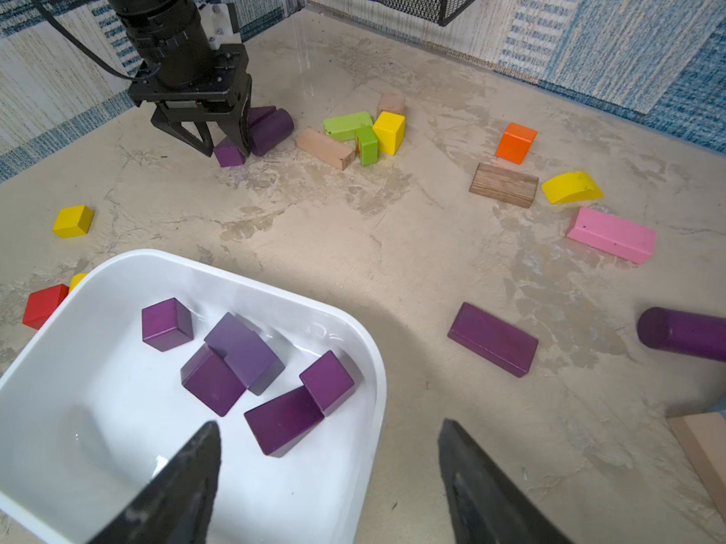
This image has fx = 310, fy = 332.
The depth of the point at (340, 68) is 18.7 inches.
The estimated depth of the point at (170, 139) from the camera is 15.7 inches.
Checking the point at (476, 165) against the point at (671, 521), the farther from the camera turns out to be the point at (476, 165).
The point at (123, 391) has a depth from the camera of 9.3 inches.
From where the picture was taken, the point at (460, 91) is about 17.2 inches away.
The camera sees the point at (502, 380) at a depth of 9.9 inches.
